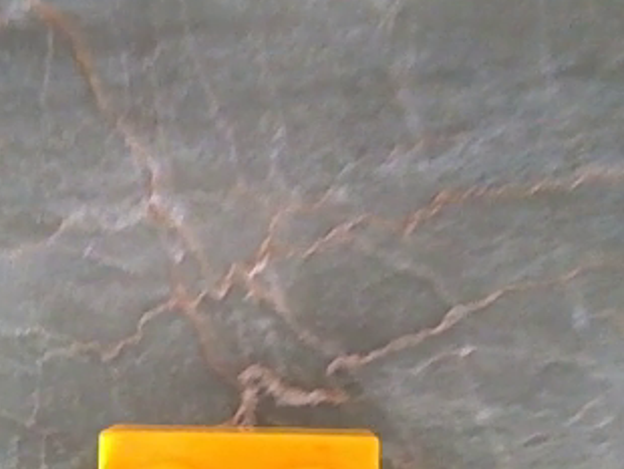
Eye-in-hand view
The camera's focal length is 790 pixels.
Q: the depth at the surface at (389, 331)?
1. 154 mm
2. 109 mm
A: 2
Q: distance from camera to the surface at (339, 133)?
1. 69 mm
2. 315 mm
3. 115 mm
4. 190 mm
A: 3
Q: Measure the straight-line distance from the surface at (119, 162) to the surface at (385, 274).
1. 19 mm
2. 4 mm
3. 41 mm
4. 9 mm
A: 3
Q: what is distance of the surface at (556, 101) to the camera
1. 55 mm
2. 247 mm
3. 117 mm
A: 3
